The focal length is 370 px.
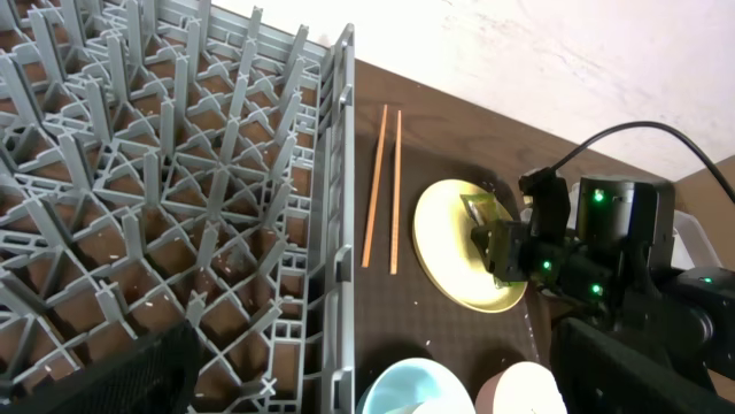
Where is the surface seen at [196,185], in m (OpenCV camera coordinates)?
(-0.167, -0.021, 0.357)

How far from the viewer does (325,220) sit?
0.362m

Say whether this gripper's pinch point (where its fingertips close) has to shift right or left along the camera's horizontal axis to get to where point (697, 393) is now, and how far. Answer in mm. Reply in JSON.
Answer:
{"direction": "right", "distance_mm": 53}

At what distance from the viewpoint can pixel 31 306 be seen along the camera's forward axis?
0.252 meters

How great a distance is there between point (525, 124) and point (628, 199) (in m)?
0.453

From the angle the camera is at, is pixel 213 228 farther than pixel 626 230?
No

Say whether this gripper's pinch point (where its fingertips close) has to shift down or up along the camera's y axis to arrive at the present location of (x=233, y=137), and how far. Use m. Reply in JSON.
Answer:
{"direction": "up", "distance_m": 0.097}

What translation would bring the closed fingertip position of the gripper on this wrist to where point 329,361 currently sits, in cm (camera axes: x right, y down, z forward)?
(-3.1, 8.6, 19.5)

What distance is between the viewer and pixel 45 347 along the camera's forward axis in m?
0.264

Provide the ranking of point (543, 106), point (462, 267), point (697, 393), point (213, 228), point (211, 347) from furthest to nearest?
point (543, 106), point (462, 267), point (211, 347), point (213, 228), point (697, 393)

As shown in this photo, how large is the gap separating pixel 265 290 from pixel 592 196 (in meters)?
0.308

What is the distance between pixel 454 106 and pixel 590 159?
353mm

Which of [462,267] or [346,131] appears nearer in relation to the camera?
[346,131]

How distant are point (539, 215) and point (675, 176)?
0.737 m

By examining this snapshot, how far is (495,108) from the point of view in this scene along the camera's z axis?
68.7 cm

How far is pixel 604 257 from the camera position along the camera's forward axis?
32.6cm

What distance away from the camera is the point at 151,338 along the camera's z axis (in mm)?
77

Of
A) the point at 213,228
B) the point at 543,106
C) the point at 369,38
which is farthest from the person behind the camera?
the point at 543,106

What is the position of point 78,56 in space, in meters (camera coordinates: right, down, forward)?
(-0.295, -0.152, 0.373)

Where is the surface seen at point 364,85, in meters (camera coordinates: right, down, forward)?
(-0.009, -0.185, 0.566)

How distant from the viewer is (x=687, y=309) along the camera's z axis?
10.45 inches

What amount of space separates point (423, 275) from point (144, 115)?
351 mm

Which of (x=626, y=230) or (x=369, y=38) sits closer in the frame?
(x=626, y=230)

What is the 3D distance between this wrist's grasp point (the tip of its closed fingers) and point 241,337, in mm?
260

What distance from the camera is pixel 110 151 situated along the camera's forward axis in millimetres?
348

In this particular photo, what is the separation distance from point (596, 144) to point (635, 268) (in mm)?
579

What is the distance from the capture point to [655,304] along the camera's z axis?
284 millimetres
